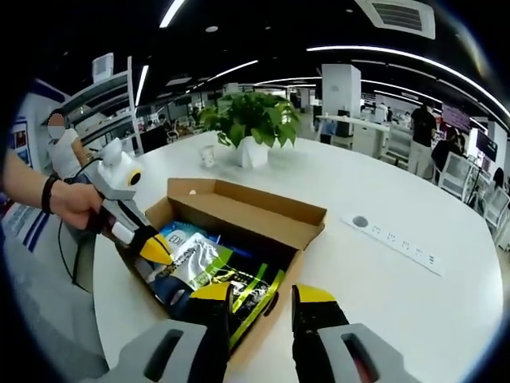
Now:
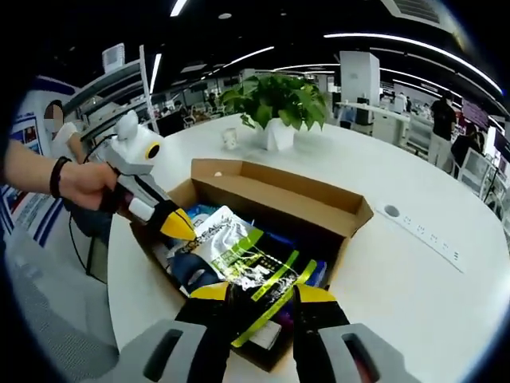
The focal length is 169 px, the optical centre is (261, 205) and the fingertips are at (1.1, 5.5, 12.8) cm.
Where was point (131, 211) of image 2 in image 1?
[113, 234]
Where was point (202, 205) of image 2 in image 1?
[177, 222]
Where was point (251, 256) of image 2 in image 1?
[224, 274]
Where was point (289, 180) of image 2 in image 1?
[260, 198]
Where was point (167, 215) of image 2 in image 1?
[146, 240]
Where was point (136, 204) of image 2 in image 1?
[118, 228]
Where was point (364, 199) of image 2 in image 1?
[326, 212]
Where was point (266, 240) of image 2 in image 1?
[236, 258]
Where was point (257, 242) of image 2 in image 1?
[228, 260]
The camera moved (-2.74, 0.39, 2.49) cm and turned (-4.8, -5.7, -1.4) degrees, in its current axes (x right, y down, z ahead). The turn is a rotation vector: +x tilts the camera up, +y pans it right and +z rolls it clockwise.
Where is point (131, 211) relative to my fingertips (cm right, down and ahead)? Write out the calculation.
In image 1: (113, 234)
Lens distortion: too large to triangulate
Estimated depth ≈ 16.0 cm
Right of the camera ≈ -15.8 cm
Down from the camera ≈ 0.7 cm
Offset = (right, down, depth) - fingertips = (-15.8, 0.7, 16.0) - (1.1, 5.5, 12.8) = (-16.9, -4.8, 3.2) cm
Would the fingertips close on that exact spot? no
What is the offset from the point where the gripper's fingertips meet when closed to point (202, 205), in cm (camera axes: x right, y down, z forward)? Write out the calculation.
In image 1: (177, 222)
Lens distortion: small
Without the rotation = (177, 222) rotated by (4.8, 5.7, 1.4) degrees = (197, 206)
Shift in x = 197 - 202 = -5 px, too small to triangulate
Estimated depth ≈ 32.4 cm
Right of the camera ≈ -12.0 cm
Down from the camera ≈ 0.0 cm
Offset = (right, down, depth) - fingertips = (-12.0, 0.0, 32.4) - (1.1, 5.5, 12.8) = (-13.1, -5.5, 19.6) cm
Would the fingertips close on that exact spot? no
